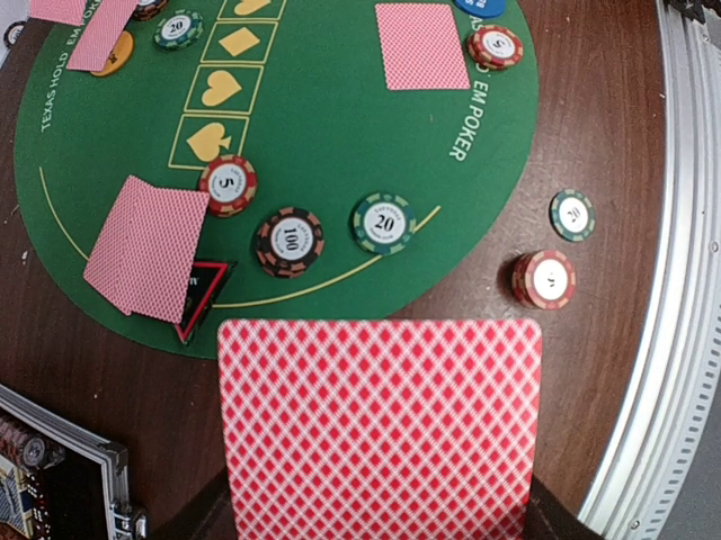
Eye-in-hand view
1. Teleop here, how wide is the green chip at column 384, row 218 so I can set the jaws? A rough figure will do. Tell me briefly.
Somewhere near 41 millimetres.
2. Please determine how far apart the pink-backed card at column 381, row 428 and the green chip at column 384, row 218 are. A rough figure will do. Tell me briefly.
Around 188 millimetres.
